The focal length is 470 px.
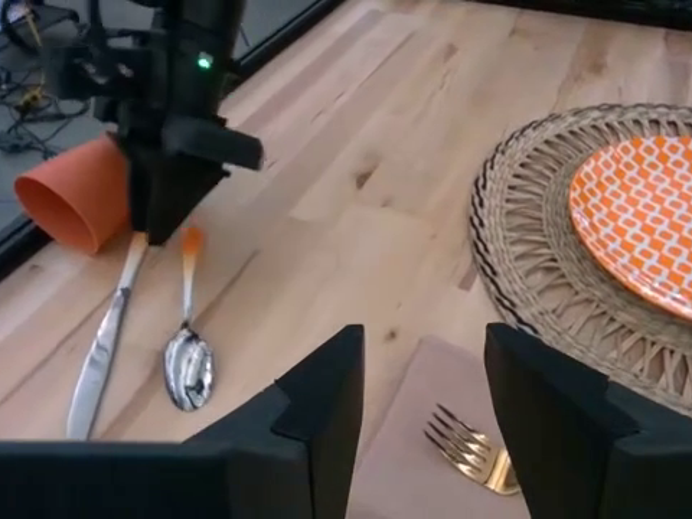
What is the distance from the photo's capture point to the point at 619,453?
5.3cm

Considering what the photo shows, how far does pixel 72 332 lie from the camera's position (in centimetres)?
37.2

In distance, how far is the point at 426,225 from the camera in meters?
0.402

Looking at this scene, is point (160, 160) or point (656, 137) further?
point (656, 137)

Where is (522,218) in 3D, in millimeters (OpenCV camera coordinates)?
(153, -36, 393)

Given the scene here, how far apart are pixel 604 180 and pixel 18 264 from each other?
1.684ft

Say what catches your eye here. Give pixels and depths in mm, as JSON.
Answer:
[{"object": "knife", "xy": [103, 339], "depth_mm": 362}, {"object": "orange cup", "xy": [69, 195], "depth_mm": 374}]

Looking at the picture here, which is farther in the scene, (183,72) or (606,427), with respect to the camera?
(183,72)

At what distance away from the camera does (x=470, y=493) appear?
0.253 metres

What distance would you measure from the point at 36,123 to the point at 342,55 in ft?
6.861

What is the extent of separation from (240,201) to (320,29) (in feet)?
1.174

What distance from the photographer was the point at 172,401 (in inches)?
12.77

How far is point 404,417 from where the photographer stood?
0.276m

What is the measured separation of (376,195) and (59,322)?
28.0 centimetres

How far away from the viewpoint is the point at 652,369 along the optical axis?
29.1 cm

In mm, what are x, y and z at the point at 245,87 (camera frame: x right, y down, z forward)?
(-122, -211, 585)

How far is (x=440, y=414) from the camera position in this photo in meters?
0.277
